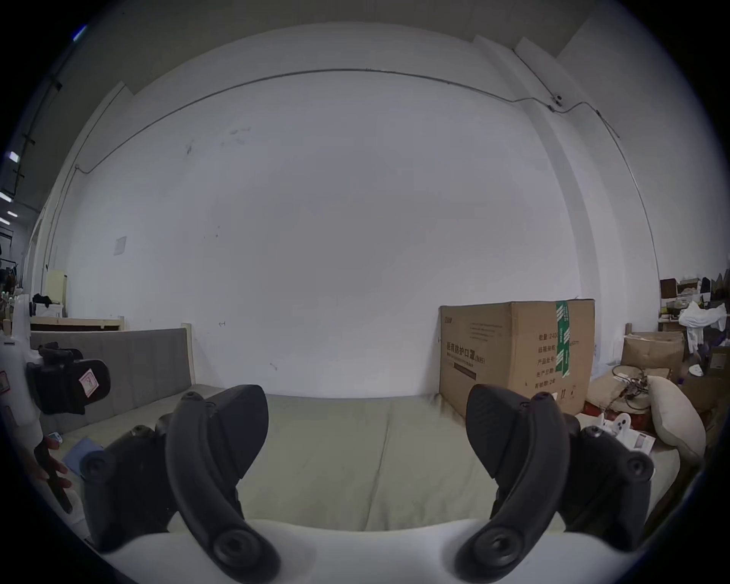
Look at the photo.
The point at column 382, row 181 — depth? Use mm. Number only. 1212
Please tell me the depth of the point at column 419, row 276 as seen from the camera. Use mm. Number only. 1176
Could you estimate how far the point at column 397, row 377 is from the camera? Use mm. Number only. 1117
